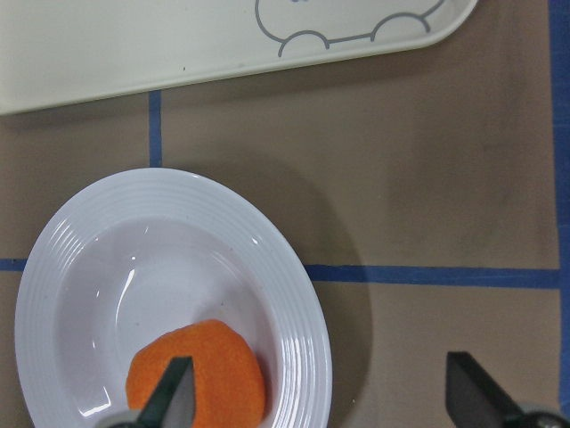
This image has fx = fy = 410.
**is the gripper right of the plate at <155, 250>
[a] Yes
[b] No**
a

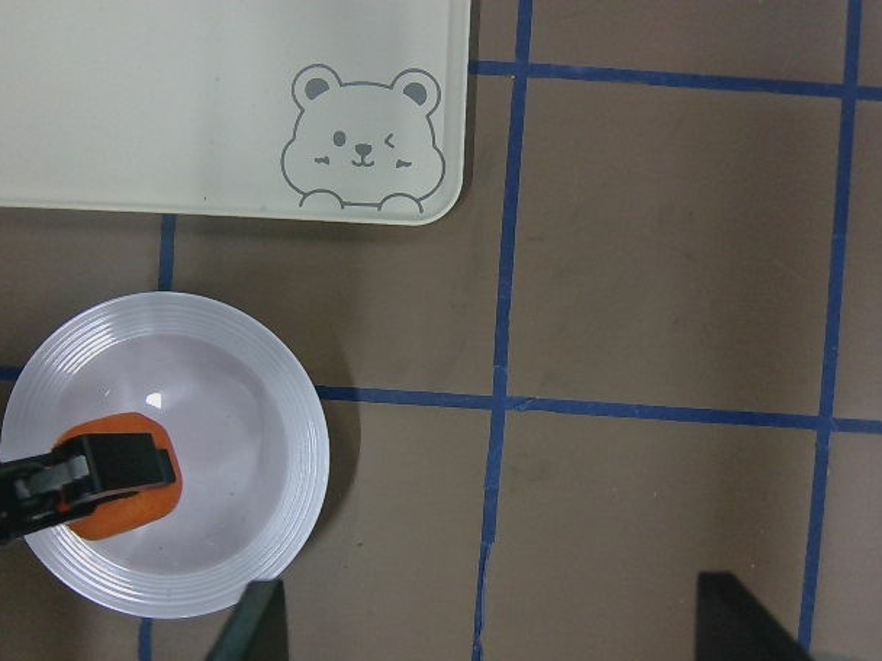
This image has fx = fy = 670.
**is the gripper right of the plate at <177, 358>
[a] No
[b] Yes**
b

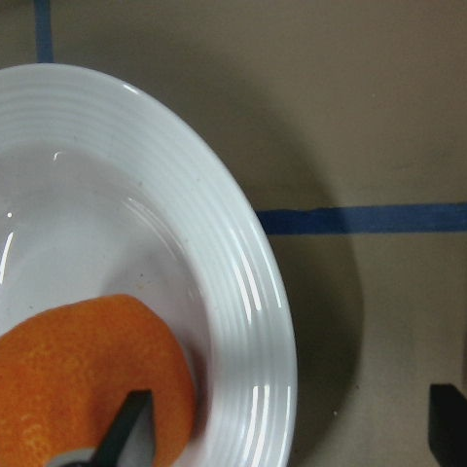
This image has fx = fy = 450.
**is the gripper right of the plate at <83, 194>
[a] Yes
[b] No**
a

